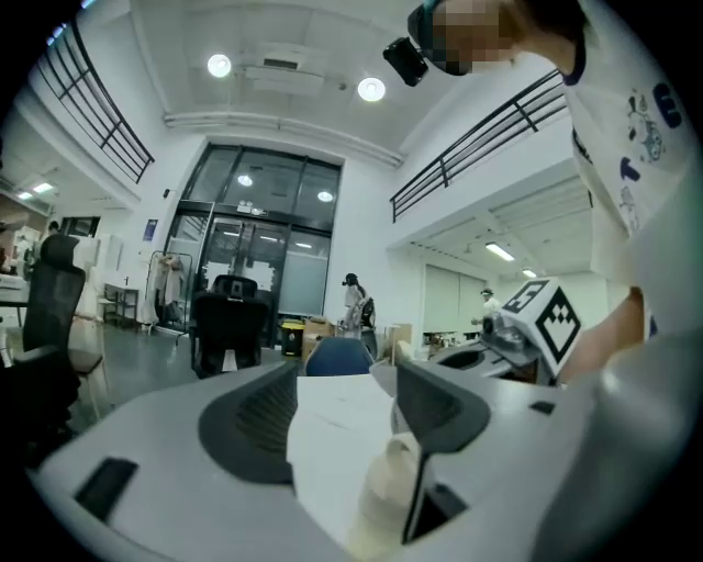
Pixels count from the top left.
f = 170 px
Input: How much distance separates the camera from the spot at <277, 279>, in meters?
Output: About 3.026 m.
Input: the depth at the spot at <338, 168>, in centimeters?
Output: About 375.2 cm.
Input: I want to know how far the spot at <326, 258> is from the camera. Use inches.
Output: About 134.2 in.
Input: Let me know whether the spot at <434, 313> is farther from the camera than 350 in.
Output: No.
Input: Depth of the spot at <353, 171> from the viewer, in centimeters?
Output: About 354.8 cm.
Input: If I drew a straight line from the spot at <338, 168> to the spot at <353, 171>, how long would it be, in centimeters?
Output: About 48.6 cm.
